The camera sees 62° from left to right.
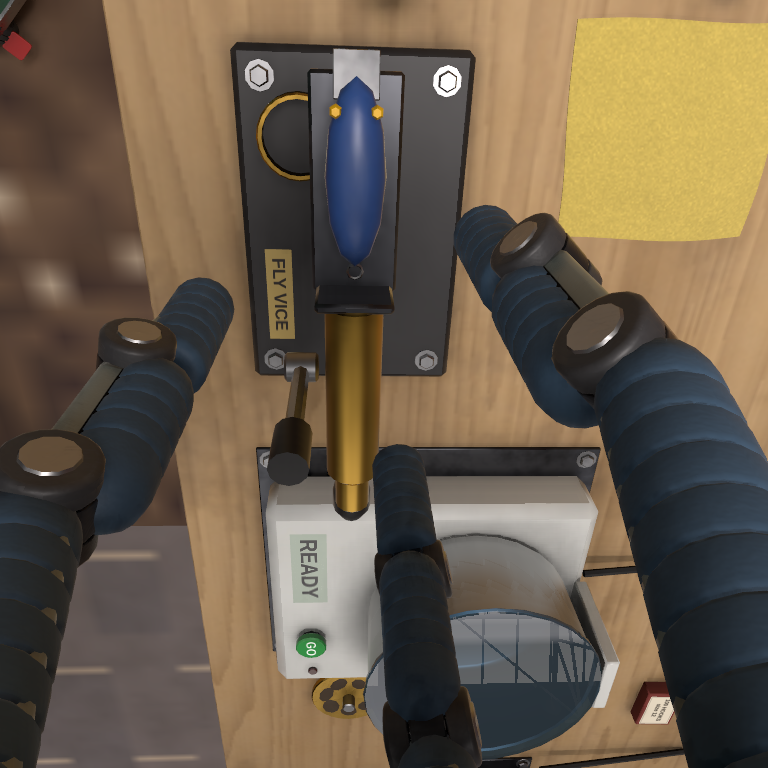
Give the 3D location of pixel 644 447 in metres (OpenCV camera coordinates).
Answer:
(0.028, 0.007, 0.069)

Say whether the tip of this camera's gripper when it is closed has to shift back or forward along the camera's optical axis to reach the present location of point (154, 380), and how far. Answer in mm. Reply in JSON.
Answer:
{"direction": "back", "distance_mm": 47}

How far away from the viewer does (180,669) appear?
1.860 meters

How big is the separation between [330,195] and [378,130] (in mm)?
28

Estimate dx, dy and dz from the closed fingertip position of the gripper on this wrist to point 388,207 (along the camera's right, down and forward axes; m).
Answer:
(0.007, -0.062, 0.080)

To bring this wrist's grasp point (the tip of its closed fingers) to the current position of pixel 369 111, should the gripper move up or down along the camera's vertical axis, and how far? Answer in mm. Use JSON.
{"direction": "up", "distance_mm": 86}

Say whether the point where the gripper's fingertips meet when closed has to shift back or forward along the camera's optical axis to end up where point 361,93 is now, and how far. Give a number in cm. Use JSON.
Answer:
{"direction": "forward", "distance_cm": 4.7}

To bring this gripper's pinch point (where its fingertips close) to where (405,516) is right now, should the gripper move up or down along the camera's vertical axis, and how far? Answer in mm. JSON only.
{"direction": "down", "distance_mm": 40}

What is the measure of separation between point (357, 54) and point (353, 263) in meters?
0.071

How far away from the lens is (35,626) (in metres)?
0.074

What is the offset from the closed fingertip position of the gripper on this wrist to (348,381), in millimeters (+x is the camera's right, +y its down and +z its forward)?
(-9, 4, 98)

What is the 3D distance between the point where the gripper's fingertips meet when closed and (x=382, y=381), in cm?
28.6

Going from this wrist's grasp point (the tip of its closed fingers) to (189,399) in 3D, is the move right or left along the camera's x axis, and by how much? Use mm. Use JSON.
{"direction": "left", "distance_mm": 33}

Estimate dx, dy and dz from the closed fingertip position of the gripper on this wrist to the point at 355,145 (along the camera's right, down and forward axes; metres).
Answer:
(-0.004, -0.075, 0.051)

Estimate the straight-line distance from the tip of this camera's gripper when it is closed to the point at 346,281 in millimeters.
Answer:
101

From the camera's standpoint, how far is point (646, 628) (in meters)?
0.601

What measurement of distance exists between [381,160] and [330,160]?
1.8 cm

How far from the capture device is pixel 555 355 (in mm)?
90

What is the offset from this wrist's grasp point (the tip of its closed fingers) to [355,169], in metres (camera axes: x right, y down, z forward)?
(-0.005, -0.069, 0.055)

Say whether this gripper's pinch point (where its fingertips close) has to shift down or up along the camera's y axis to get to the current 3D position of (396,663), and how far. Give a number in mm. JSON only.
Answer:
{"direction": "down", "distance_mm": 63}
